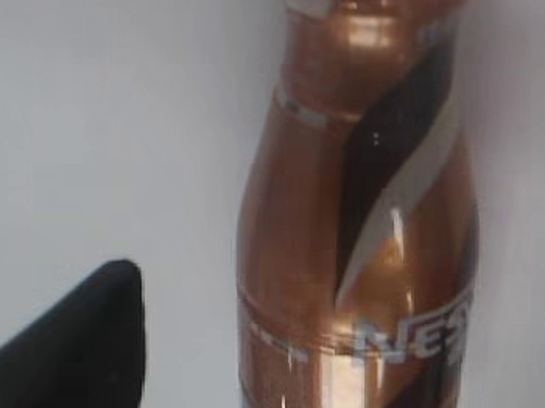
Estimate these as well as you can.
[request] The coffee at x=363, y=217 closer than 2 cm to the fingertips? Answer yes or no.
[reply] No
